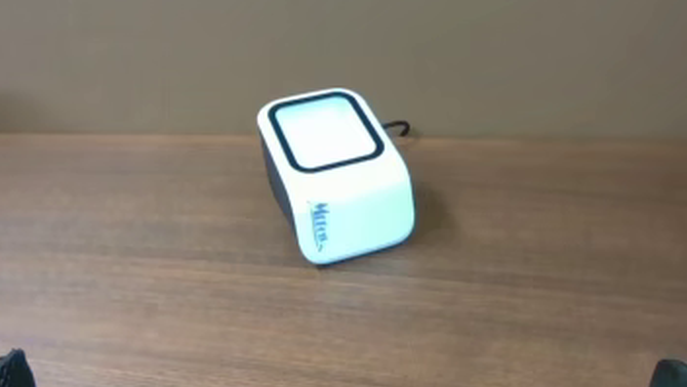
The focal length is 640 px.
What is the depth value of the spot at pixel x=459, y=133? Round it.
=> I'd say 63 cm.
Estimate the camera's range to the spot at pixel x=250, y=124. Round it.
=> Depth: 68 cm.
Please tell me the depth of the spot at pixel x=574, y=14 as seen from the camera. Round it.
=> It's 55 cm away.
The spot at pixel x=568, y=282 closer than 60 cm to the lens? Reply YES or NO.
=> YES
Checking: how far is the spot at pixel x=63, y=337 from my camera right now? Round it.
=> It's about 41 cm away.
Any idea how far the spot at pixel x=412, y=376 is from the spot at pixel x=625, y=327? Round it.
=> Roughly 13 cm.
